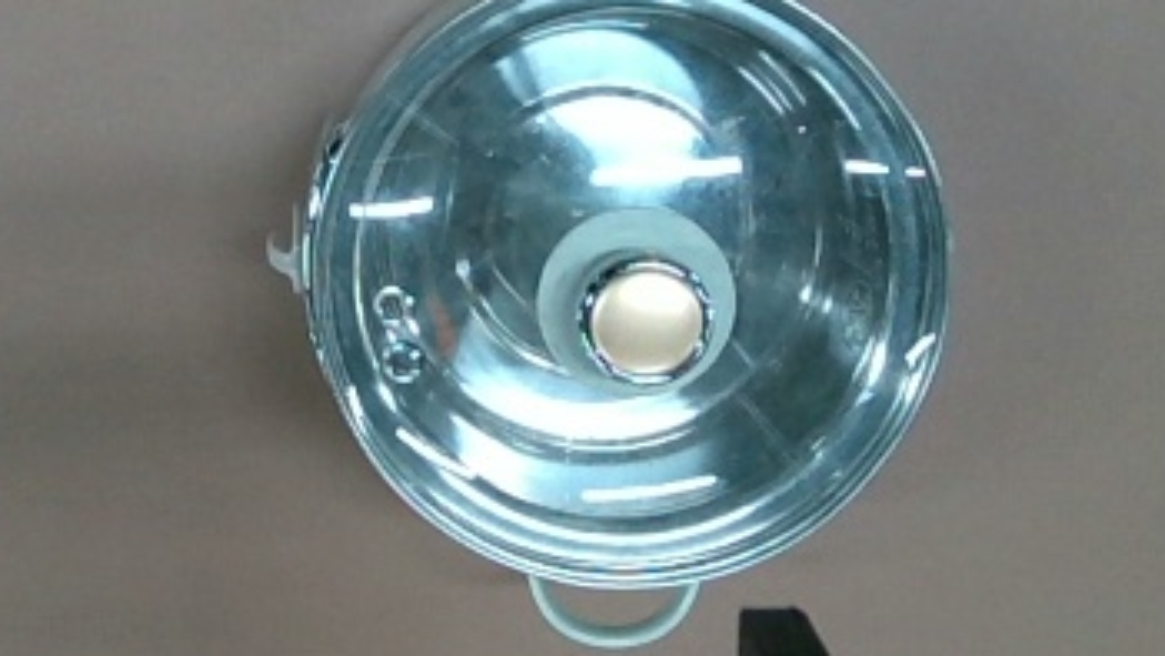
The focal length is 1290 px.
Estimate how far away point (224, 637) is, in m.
0.648
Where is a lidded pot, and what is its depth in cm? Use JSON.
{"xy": [630, 294], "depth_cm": 43.7}
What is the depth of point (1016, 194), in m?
0.611
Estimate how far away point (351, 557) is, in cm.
64.2
